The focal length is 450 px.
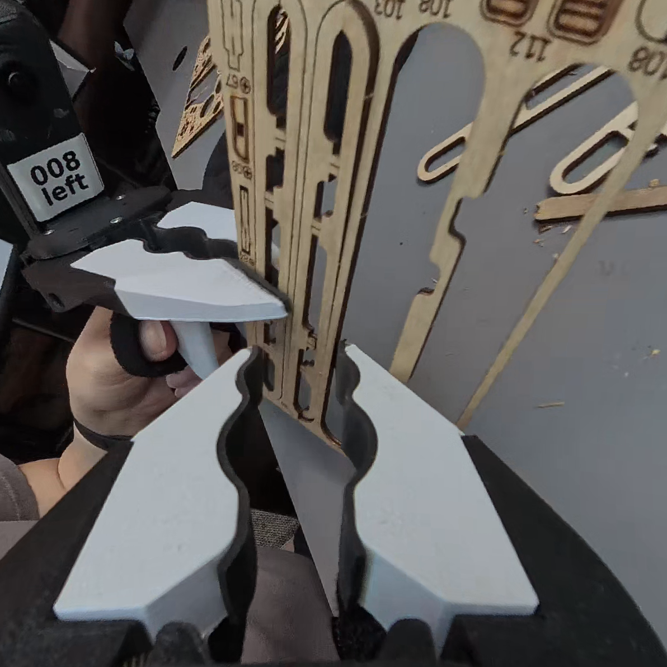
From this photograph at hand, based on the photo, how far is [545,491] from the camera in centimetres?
13.9

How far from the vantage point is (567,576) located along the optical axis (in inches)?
2.60

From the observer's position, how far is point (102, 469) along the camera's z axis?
0.266 ft

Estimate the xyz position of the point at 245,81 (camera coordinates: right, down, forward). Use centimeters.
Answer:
(-2.1, -5.6, 10.8)

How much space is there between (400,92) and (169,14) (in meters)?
0.725

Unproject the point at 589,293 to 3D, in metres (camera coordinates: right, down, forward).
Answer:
(0.082, -0.011, 0.156)

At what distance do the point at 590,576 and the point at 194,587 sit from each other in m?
0.059

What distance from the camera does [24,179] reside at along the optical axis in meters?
0.206

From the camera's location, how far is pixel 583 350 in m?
0.150

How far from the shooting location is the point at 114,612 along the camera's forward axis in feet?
0.186

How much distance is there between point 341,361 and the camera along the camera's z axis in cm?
12.9

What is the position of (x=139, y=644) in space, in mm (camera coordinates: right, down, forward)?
(-27, 44, 56)

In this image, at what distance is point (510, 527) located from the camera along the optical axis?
0.074 m

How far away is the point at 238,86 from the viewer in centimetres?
11.0
